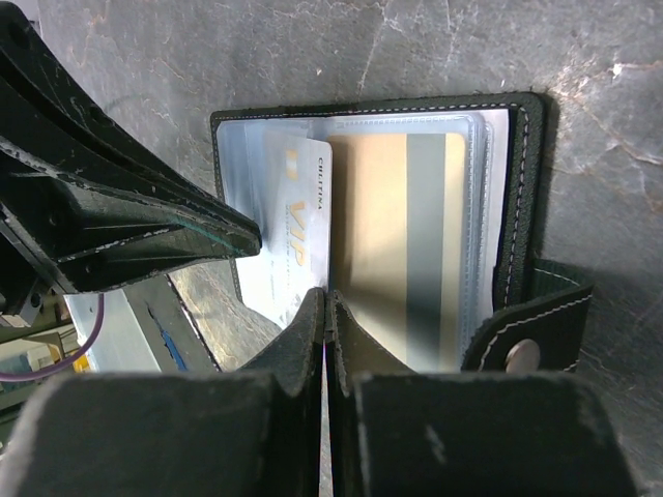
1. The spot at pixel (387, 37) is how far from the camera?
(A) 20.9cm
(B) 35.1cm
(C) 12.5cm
C
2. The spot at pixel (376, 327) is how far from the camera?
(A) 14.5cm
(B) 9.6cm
A
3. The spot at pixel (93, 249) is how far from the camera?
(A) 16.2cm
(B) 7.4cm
A
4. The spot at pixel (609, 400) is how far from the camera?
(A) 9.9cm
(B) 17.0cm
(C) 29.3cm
A
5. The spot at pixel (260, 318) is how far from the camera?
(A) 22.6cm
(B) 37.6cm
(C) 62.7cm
A
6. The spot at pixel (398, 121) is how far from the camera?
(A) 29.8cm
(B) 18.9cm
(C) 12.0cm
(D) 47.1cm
C
